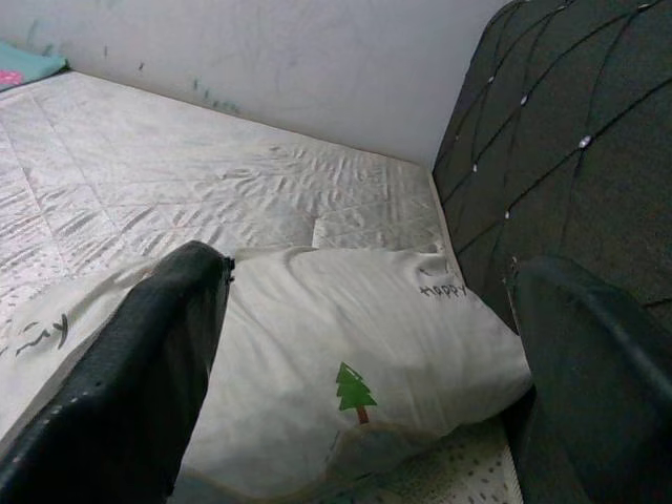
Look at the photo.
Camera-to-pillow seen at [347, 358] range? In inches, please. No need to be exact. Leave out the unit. 16
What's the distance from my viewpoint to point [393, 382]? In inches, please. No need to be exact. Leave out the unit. 17
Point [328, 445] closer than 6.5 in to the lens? No
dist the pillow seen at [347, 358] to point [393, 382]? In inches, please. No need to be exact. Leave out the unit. 2
